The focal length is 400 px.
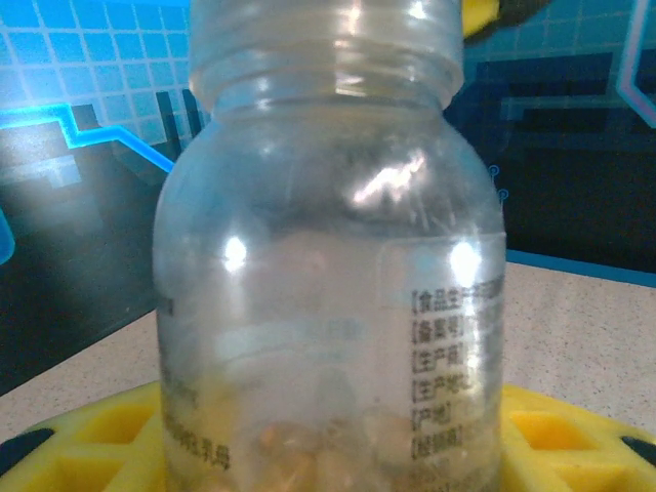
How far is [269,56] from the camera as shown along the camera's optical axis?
5.3 centimetres

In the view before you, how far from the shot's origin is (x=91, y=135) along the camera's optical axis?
0.48 meters

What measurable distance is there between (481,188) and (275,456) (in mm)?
44

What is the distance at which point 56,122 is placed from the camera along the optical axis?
1.483ft

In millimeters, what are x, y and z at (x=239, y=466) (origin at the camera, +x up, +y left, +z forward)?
(-26, 11, 47)

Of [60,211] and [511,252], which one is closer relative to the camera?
[60,211]

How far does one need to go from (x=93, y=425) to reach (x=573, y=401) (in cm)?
42.4

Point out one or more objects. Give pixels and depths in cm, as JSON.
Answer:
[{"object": "uncapped vial", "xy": [328, 265], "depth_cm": 4.7}]

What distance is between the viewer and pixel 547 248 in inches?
25.51

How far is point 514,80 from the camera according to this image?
1.925ft

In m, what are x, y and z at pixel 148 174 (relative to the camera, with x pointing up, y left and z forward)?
(0.098, 0.250, 0.552)

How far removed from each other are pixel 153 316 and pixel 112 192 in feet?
0.60

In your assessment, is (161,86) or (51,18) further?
(161,86)

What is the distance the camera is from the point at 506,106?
60.5 cm

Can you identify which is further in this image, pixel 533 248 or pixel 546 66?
pixel 533 248

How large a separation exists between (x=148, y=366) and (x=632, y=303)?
0.61 meters

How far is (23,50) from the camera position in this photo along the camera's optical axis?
41.7 cm

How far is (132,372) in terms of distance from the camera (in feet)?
1.52
